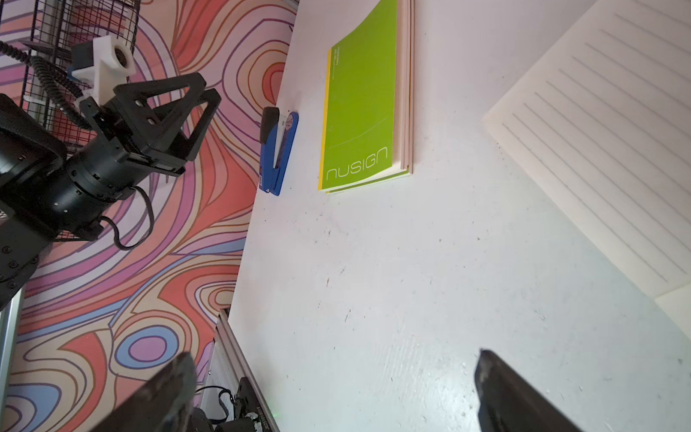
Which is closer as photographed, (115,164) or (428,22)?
(115,164)

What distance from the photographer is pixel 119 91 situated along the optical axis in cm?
26.8

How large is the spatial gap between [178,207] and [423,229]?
1.788ft

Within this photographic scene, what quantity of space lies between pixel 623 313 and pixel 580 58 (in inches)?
6.41

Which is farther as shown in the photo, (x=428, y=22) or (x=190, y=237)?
(x=190, y=237)

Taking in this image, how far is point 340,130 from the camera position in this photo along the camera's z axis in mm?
386

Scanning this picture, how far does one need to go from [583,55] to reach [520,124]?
5.5cm

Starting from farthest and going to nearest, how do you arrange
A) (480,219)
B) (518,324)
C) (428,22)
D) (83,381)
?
1. (83,381)
2. (428,22)
3. (480,219)
4. (518,324)

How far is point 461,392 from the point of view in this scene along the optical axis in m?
0.246

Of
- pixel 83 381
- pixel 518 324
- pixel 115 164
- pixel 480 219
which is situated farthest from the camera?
pixel 83 381

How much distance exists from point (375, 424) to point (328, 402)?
0.081m

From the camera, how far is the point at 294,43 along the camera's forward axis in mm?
602

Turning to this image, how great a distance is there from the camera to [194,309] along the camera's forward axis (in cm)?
68.5

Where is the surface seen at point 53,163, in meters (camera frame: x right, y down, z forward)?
(-0.293, -0.049, 0.279)

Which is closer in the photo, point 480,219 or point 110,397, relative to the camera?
point 480,219

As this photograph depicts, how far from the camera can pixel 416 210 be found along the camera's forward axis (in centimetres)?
30.5

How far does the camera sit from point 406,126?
0.316 metres

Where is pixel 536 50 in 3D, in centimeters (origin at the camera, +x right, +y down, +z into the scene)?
(15.9, -12.9, 23.9)

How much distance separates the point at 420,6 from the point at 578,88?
0.710ft

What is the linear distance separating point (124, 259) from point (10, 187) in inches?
14.13

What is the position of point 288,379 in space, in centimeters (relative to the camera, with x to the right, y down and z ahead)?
(-8.9, 23.1, 44.7)

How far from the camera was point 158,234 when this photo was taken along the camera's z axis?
1.986ft

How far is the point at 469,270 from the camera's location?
0.255m
